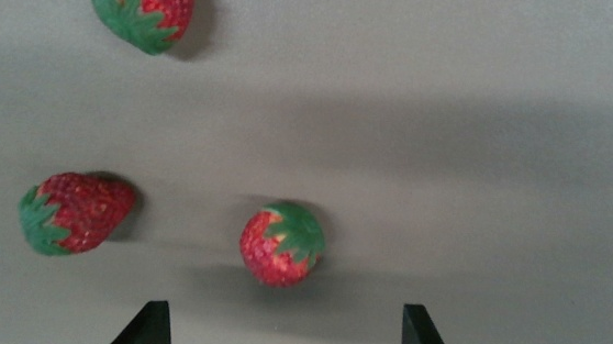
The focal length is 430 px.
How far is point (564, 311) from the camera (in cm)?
18.4
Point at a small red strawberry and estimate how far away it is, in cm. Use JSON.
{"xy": [282, 241], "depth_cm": 15.9}
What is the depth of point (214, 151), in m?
0.172
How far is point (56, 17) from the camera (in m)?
0.160
